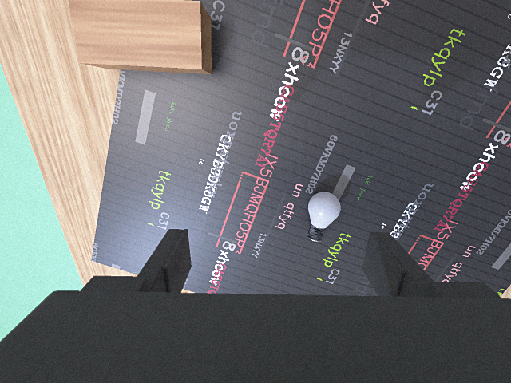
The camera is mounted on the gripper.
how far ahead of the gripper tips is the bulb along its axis Around 7.6 cm forward.
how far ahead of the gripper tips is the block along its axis Around 7.6 cm forward.
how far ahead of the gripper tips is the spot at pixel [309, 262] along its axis Around 10.0 cm forward.
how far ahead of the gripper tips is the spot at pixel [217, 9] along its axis Around 10.8 cm forward.
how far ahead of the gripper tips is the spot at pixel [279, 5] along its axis Around 10.7 cm forward.
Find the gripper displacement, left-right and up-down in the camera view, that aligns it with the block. 8.3 cm to the left and 10.7 cm up should do it.
